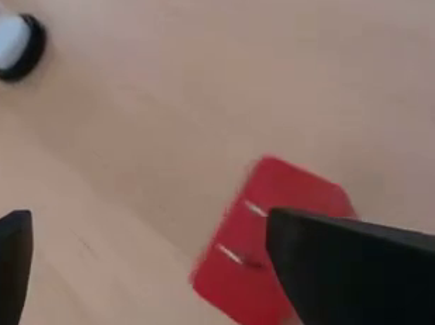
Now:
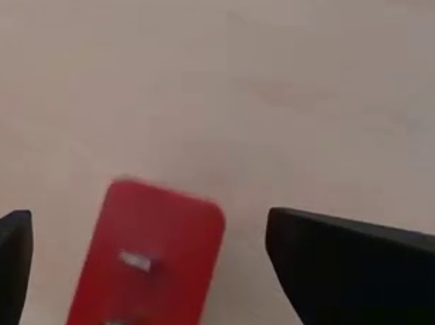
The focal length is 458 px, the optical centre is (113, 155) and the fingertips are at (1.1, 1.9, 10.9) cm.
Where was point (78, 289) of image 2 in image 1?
[217, 234]
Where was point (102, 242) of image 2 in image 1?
[241, 198]
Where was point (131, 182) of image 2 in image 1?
[274, 159]
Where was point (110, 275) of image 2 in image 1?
[244, 223]
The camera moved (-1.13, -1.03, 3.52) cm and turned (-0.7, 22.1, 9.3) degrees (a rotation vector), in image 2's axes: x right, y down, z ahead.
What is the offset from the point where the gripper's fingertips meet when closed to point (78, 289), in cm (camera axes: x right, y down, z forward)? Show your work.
In image 1: (217, 234)
Lens distortion: small
Without the rotation = (217, 234) rotated by (0.7, -22.1, -9.3) degrees = (49, 224)
Disparity in y = 224 - 289 = -65 px
Pixels from centre = 224 - 155 = 69 px
Depth = (focal length × move down - pixels from centre × move ahead) / disparity = (458 × (-1.03) - 69 × 3.52) / (-65) = (-471.74 - 242.88) / (-65) = -714.62 / (-65) = 11.0 cm
Right of the camera = (x - centre x) × depth / focal length = (78 - 113) × 11.0 / 458 = -0.8 cm
Down from the camera = (y - centre y) × depth / focal length = (289 - 155) × 11.0 / 458 = 3.2 cm
From the fingertips = (right, down, depth) - fingertips = (-0.8, 3.2, 11.0) - (1.1, 1.9, 10.9) = (-1.9, 1.3, 0.1) cm
Would closing now pinch that exact spot? maybe
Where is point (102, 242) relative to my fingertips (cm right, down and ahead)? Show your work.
In image 1: (241, 198)
Lens distortion: small
Without the rotation = (241, 198) rotated by (0.7, -22.1, -9.3) degrees = (66, 185)
Disparity in y = 185 - 242 = -57 px
Pixels from centre = 185 - 155 = 30 px
Depth = (focal length × move down - pixels from centre × move ahead) / disparity = (458 × (-1.03) - 30 × 3.52) / (-57) = (-471.74 - 105.6) / (-57) = -577.34 / (-57) = 10.1 cm
Right of the camera = (x - centre x) × depth / focal length = (102 - 113) × 10.1 / 458 = -0.2 cm
Down from the camera = (y - centre y) × depth / focal length = (242 - 155) × 10.1 / 458 = 1.9 cm
From the fingertips = (right, down, depth) - fingertips = (-0.2, 1.9, 10.1) - (1.1, 1.9, 10.9) = (-1.3, 0.0, -0.8) cm
Would closing now pinch that exact spot? yes
